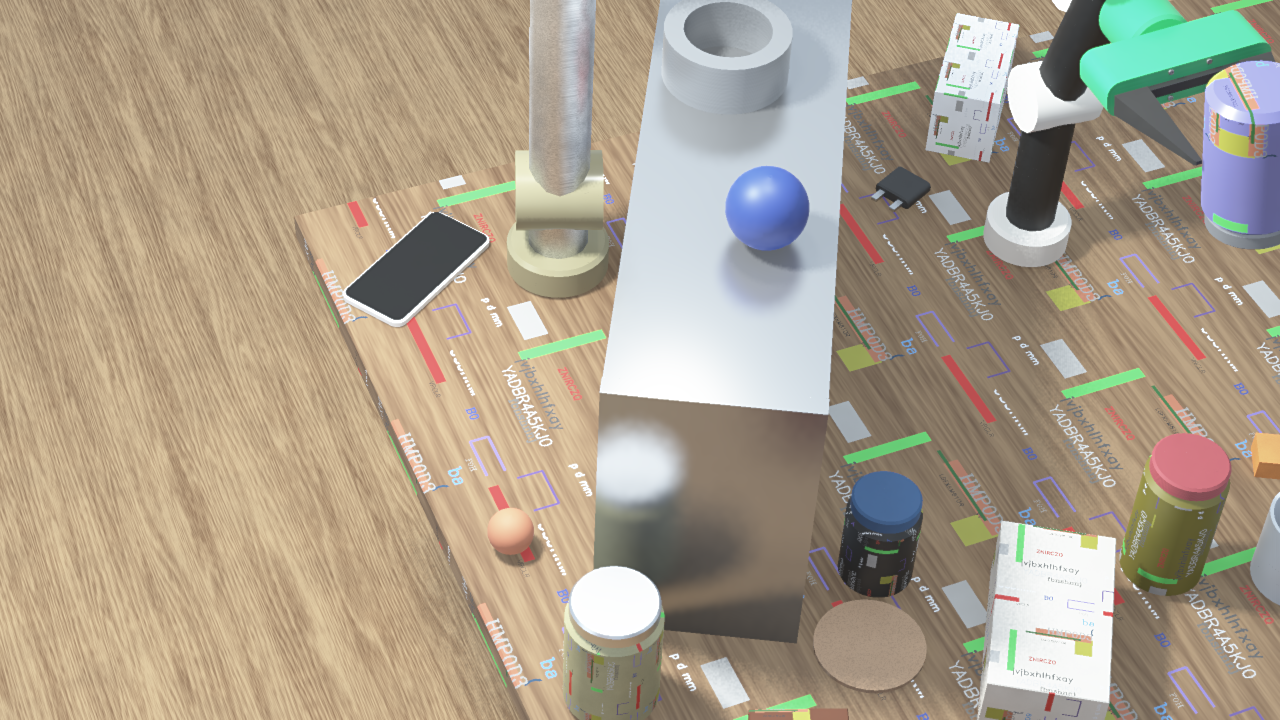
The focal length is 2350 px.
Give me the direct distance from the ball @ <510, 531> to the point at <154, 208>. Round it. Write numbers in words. One hundred sixty-six centimetres.
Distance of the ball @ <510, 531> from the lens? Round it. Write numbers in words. One hundred ninety-eight centimetres.
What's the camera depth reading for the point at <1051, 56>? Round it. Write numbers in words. Two hundred eleven centimetres.
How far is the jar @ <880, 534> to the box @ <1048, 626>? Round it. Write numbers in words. Fifteen centimetres.
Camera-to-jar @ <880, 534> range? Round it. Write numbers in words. One hundred ninety-three centimetres.
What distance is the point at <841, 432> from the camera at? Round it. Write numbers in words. Two hundred twelve centimetres.
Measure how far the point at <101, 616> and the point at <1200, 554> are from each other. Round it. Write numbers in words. One hundred fifty-two centimetres.
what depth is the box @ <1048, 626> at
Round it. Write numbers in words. One hundred eighty-nine centimetres.
